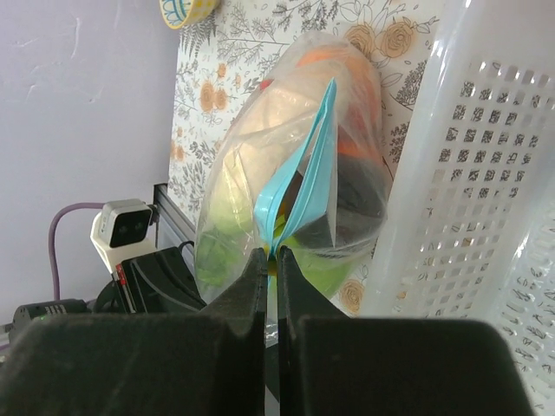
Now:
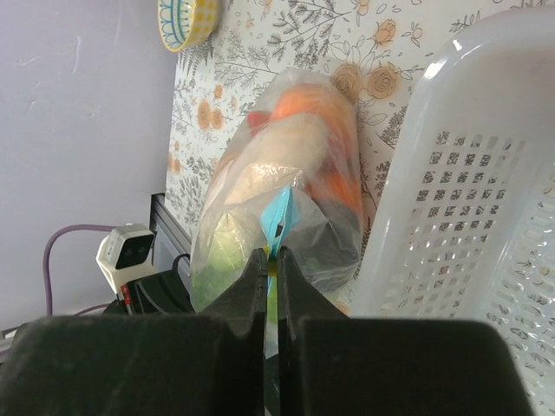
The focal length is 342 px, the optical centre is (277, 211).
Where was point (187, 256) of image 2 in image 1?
[191, 243]
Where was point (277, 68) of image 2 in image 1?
[283, 39]
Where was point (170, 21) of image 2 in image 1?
[171, 0]
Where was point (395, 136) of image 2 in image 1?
[411, 96]
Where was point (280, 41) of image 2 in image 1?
[286, 9]
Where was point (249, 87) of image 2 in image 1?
[254, 61]
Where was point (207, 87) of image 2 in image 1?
[210, 68]
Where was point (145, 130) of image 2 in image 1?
[147, 117]
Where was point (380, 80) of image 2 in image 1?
[394, 37]
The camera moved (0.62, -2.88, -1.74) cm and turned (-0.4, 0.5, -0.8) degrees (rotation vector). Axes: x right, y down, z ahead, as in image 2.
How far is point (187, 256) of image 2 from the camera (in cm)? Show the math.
Same point in image 1: (191, 243)
Lens distortion: small
Without the rotation = (191, 243) rotated by (0.4, -0.5, 0.8) degrees = (187, 239)
Disparity in y = 239 - 256 = -17 px
Pixels from centre = 239 - 211 = 28 px
Depth = (focal length × move down - pixels from centre × move ahead) / disparity = (342 × (-2.88) - 28 × (-1.74)) / (-17) = (-984.96 - (-48.72)) / (-17) = -936.24 / (-17) = 55.1 cm
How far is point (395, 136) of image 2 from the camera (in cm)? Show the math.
Same point in image 1: (411, 96)
Lens distortion: small
Without the rotation = (411, 96) rotated by (0.4, -0.5, 0.8) degrees = (409, 96)
Disparity in y = 96 - 136 = -40 px
Pixels from centre = 96 - 211 = -115 px
Depth = (focal length × move down - pixels from centre × move ahead) / disparity = (342 × (-2.88) - (-115) × (-1.74)) / (-40) = (-984.96 - 200.1) / (-40) = -1185.06 / (-40) = 29.6 cm
